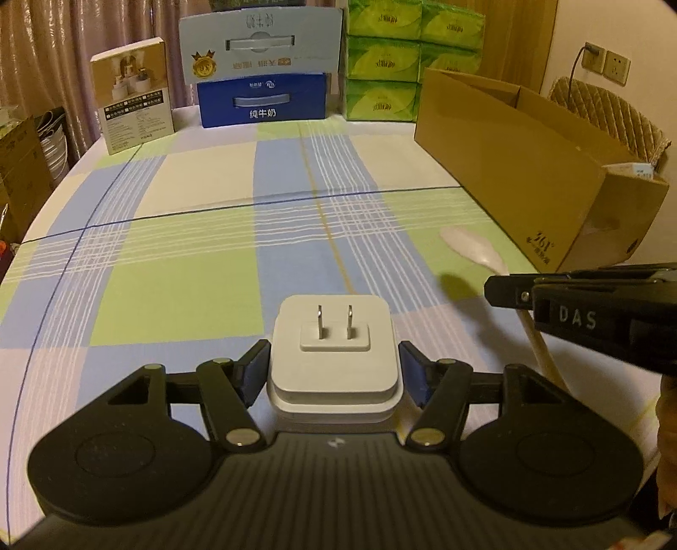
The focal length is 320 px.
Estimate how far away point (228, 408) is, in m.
0.071
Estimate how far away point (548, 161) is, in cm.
22.9
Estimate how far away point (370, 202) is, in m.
0.339
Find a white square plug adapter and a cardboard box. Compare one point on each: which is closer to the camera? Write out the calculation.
White square plug adapter: at (334, 358), depth ≈ 12.7 cm
Cardboard box: at (525, 157), depth ≈ 25.7 cm
Comparison: 12.7 < 25.7
Answer: white square plug adapter
